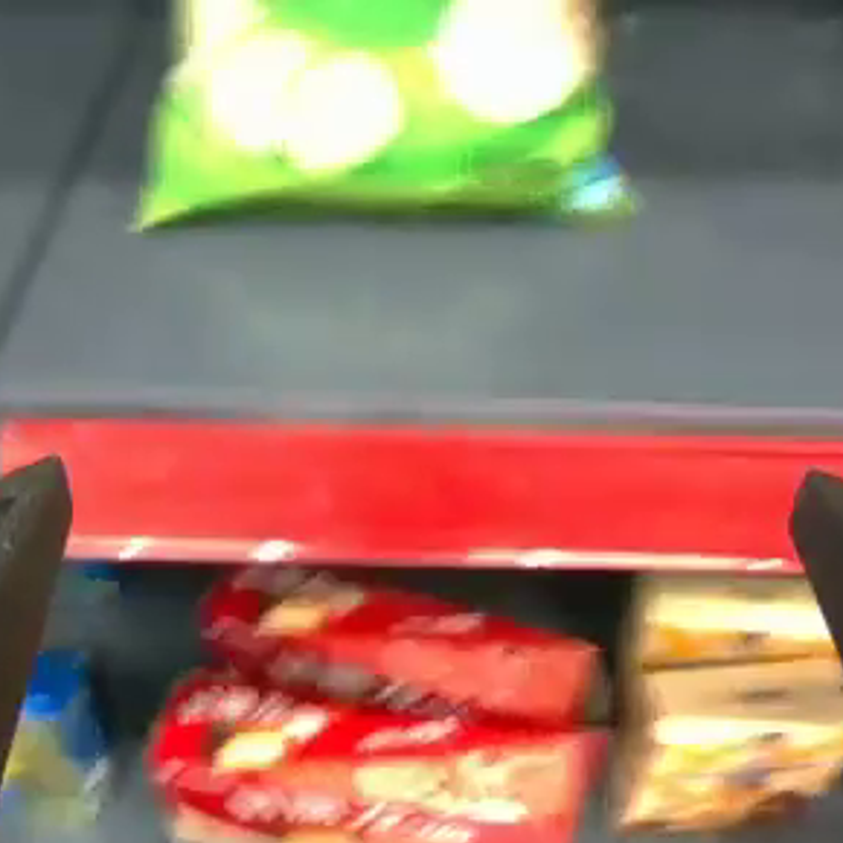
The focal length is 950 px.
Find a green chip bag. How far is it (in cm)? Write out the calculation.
Position in the image: (347, 103)
Endpoints: (158, 113), (606, 102)
Size in the image = √((606 - 158)² + (113 - 102)²) = 448 px
Actual size ≈ 15.2 cm
Distance = focal length · actual size / size in the image = 950 · 15.2 / 448 = 32.2 cm
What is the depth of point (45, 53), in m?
0.450
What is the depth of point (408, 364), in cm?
29.9
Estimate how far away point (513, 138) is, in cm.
31.6
